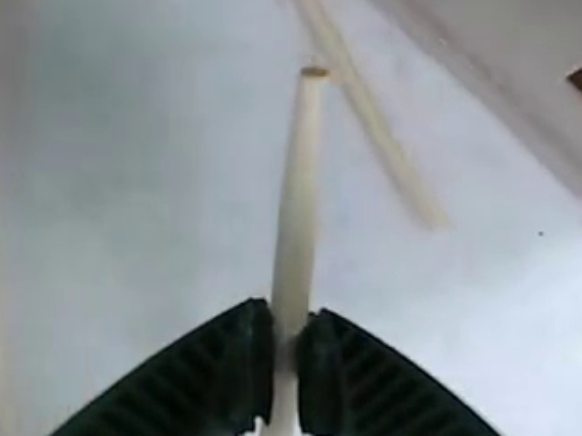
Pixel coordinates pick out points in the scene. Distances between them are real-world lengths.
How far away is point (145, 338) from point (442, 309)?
81mm

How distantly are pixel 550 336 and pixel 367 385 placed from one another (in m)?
0.114

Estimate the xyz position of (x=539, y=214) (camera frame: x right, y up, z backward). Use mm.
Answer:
(66, 1, -218)

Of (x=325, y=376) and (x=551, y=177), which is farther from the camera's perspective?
(x=551, y=177)

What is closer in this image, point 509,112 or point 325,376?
point 325,376

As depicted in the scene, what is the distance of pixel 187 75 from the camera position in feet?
0.736

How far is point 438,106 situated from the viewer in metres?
0.220

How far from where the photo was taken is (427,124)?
0.721 feet

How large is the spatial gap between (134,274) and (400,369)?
0.387ft

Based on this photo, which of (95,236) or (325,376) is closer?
(325,376)

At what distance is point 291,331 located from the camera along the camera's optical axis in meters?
0.145

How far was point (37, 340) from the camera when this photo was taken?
22.7 centimetres

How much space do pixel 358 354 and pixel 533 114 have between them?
0.102 m

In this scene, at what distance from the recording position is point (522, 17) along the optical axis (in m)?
0.151

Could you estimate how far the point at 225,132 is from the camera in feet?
0.733

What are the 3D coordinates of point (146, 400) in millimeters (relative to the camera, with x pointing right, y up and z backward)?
(-20, -25, -113)

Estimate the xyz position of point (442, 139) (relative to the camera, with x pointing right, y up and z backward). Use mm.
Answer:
(41, 21, -219)

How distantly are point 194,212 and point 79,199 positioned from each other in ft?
0.103

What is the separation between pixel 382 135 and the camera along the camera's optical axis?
0.220 meters

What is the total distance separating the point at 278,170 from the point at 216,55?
3.5 cm

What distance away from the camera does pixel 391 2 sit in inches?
8.60
